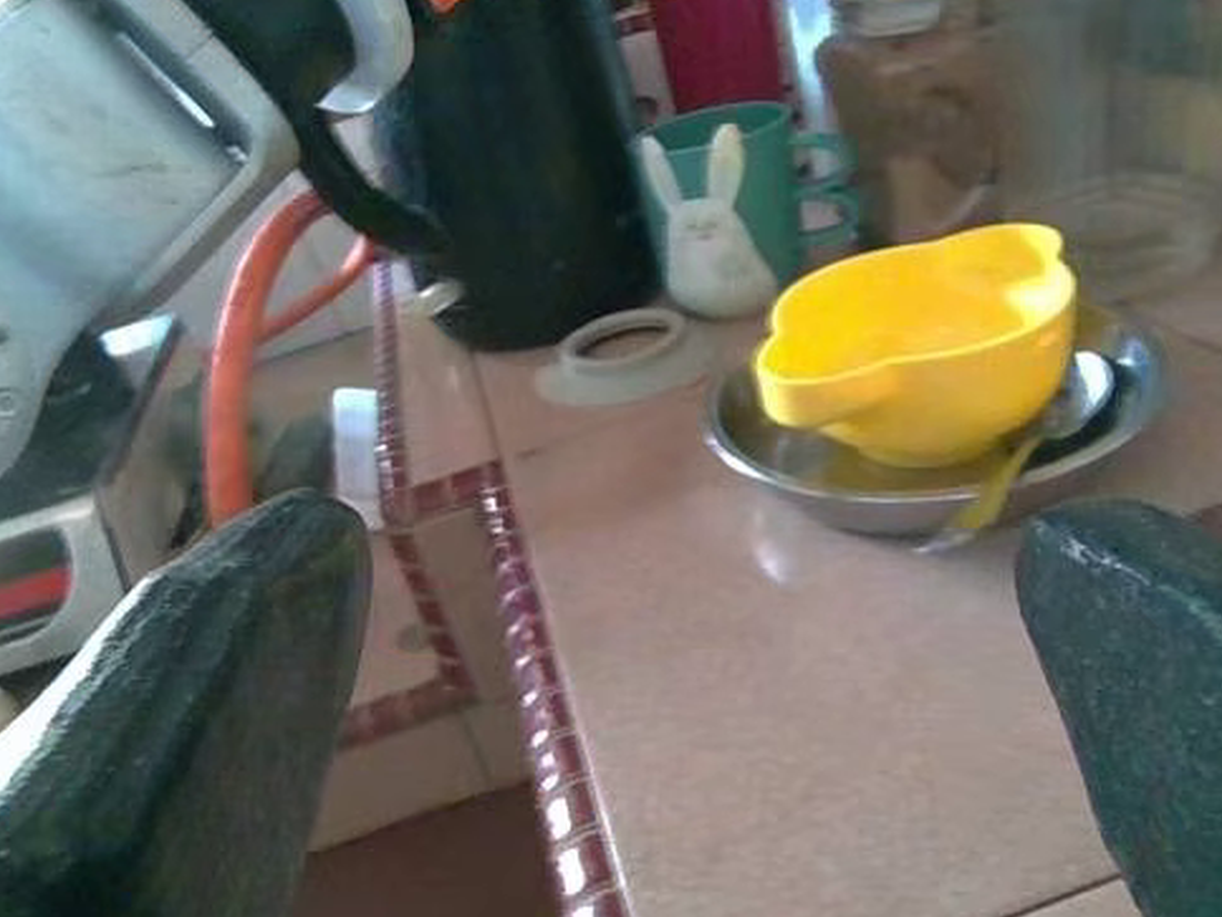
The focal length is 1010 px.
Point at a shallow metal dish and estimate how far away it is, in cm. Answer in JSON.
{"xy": [854, 493], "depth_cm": 32.8}
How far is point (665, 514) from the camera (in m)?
0.399
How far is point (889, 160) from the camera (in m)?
0.507
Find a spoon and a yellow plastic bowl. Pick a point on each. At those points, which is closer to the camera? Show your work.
Spoon: at (1089, 380), depth ≈ 35.2 cm
Yellow plastic bowl: at (910, 317), depth ≈ 38.9 cm
Compare the depths: 35.2 < 38.9
Answer: spoon
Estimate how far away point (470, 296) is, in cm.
56.0
